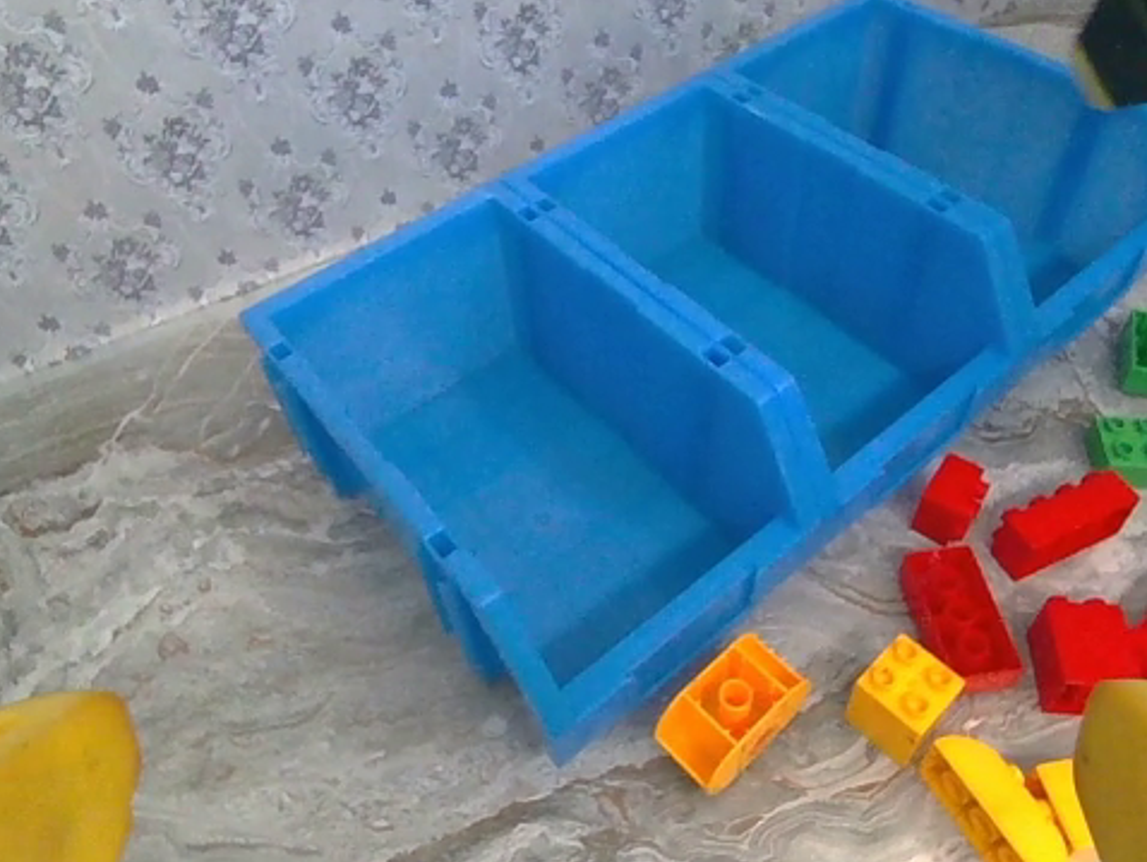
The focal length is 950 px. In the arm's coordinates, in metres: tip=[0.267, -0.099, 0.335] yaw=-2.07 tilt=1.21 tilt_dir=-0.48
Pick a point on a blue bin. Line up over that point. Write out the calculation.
Blue bin: at (615, 385)
Spot straight below the gripper: below the image
Gap right in the image: about -0.008 m
Gap up in the image: about 0.300 m
Image right, in the arm's axes = (cos(yaw), sin(yaw)) = (cos(-2.07), sin(-2.07)) = (-0.479, -0.878)
Image up, in the arm's axes = (-sin(yaw), cos(yaw)) = (0.878, -0.479)
Move = gap right * image right + gap up * image up = -0.008 * (-0.479, -0.878) + 0.300 * (0.878, -0.479) = (0.267, -0.137) m
Target = tip + move = (0.267, -0.099) + (0.267, -0.137) = (0.534, -0.236) m
Distance to move = sqrt(0.267^2 + (-0.137)^2) = 0.300 m
Already lined up (within 0.02 m)? 0.300 >= 0.02, so no
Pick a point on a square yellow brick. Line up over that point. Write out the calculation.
Square yellow brick: at (908, 685)
Spot straight below the gripper: below the image
Gap right in the image: about 0.107 m
Gap up in the image: about 0.137 m
Image right, in the arm's axes = (cos(yaw), sin(yaw)) = (cos(-2.07), sin(-2.07)) = (-0.479, -0.878)
Image up, in the arm's axes = (-sin(yaw), cos(yaw)) = (0.878, -0.479)
Move = gap right * image right + gap up * image up = 0.107 * (-0.479, -0.878) + 0.137 * (0.878, -0.479) = (0.069, -0.160) m
Target = tip + move = (0.267, -0.099) + (0.069, -0.160) = (0.336, -0.259) m
Distance to move = sqrt(0.069^2 + (-0.160)^2) = 0.174 m
Already lined up (within 0.02 m)? 0.174 >= 0.02, so no
